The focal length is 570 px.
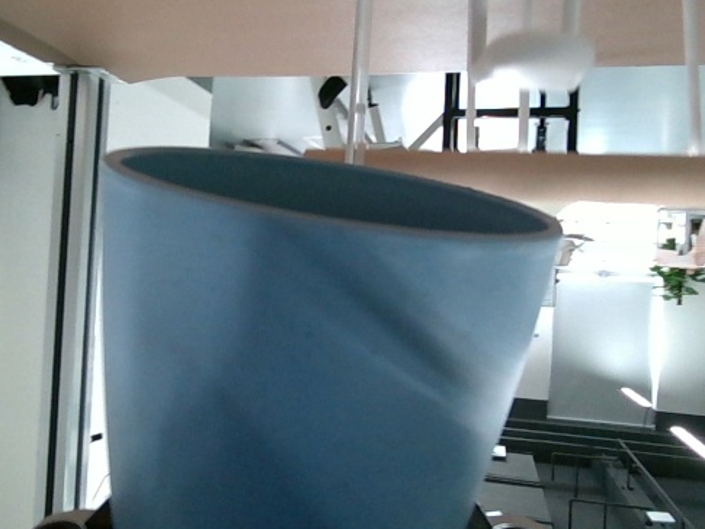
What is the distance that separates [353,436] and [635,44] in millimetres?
483

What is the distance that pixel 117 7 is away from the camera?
41.7 centimetres

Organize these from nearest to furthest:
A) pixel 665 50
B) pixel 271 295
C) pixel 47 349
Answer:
pixel 271 295 < pixel 665 50 < pixel 47 349

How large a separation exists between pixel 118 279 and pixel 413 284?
40mm

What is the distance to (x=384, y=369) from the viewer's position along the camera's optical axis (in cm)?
7.0

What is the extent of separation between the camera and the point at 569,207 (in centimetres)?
14.1

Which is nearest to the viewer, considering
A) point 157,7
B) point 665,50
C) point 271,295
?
point 271,295

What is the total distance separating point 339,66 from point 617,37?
0.778 feet

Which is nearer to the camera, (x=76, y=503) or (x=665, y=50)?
(x=665, y=50)

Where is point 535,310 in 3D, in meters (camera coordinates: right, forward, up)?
(0.026, 0.082, -0.007)

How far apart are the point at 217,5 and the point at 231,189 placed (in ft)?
1.118

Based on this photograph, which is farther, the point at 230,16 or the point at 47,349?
the point at 47,349

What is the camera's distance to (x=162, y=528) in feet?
0.269

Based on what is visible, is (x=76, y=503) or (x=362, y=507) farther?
(x=76, y=503)

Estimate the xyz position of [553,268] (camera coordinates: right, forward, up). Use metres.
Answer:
(0.028, 0.081, -0.001)

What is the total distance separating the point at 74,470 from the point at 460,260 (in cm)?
60.8

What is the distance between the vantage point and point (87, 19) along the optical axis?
440 mm

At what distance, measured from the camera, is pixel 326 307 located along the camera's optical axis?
66 millimetres

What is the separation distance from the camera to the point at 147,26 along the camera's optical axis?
0.452 m

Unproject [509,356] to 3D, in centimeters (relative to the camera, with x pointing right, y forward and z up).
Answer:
(2.2, 8.1, -1.3)

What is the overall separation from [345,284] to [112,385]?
0.139 ft

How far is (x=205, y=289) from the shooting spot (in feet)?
0.220

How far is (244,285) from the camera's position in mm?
65
